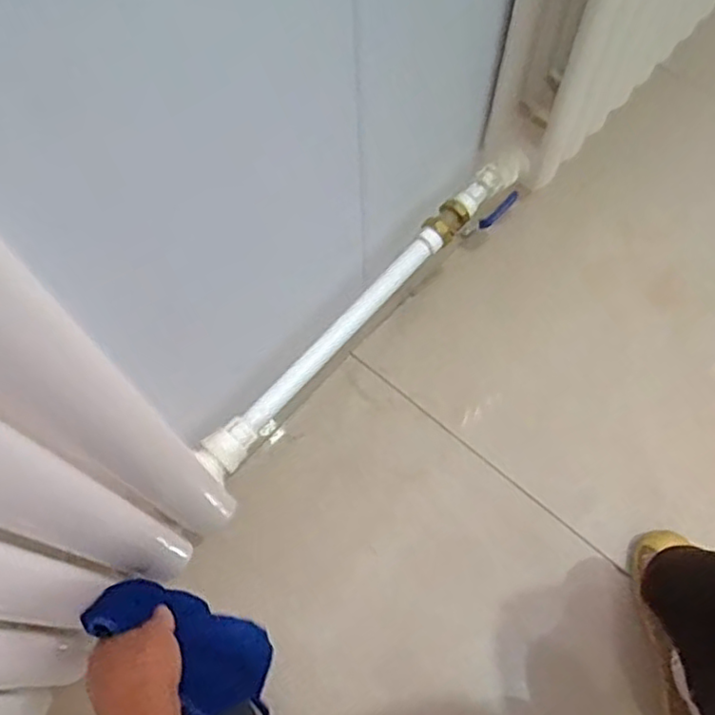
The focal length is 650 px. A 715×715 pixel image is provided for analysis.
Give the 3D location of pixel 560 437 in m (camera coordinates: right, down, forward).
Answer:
(0.269, 0.106, 0.868)

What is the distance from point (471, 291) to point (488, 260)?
56mm

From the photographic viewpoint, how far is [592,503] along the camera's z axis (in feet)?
2.710

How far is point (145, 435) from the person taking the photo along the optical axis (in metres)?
0.478

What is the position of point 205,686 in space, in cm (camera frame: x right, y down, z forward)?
(-11.9, 25.7, 51.2)

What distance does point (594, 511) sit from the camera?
2.692ft

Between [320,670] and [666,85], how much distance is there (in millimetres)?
1074

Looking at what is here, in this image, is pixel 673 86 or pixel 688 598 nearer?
pixel 688 598

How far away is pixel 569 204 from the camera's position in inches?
40.27

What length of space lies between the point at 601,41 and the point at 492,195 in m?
0.194

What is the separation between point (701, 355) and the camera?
2.961 ft

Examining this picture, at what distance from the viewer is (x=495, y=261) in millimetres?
970

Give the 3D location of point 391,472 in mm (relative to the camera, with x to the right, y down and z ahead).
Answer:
(44, 148, 845)

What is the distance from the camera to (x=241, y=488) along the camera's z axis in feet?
2.706

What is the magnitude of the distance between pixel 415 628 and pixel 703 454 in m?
0.431

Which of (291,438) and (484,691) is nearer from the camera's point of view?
(484,691)

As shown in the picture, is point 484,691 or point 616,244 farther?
point 616,244

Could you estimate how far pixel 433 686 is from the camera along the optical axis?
2.494 feet

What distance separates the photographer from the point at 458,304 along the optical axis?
95.0cm

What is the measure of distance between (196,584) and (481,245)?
60.6 cm

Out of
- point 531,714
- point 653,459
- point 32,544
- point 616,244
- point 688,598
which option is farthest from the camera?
point 616,244

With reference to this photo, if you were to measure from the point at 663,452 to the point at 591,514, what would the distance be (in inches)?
5.17

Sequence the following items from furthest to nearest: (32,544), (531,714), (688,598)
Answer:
1. (531,714)
2. (688,598)
3. (32,544)
